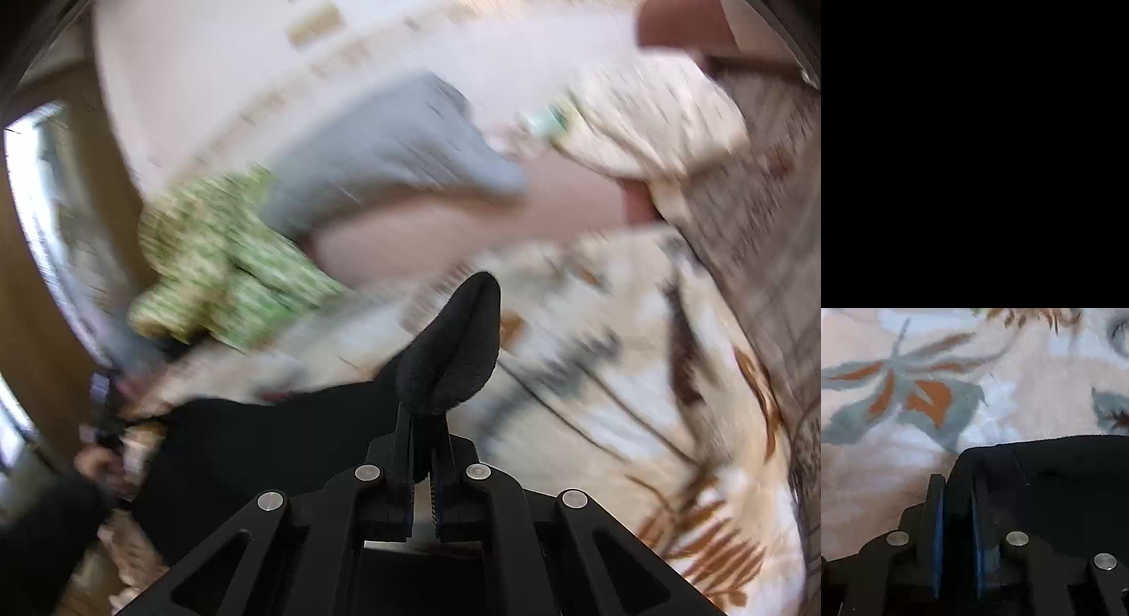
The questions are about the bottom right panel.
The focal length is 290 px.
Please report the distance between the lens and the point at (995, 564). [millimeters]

Approx. 75 millimeters.

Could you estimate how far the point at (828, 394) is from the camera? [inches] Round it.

Approx. 8 inches.

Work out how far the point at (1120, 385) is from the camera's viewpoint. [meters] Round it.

Approx. 0.24 meters.

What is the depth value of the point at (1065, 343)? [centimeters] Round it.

Approx. 25 centimeters.

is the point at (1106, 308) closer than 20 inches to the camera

Yes.

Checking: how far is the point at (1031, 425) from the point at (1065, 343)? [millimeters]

Approx. 111 millimeters.

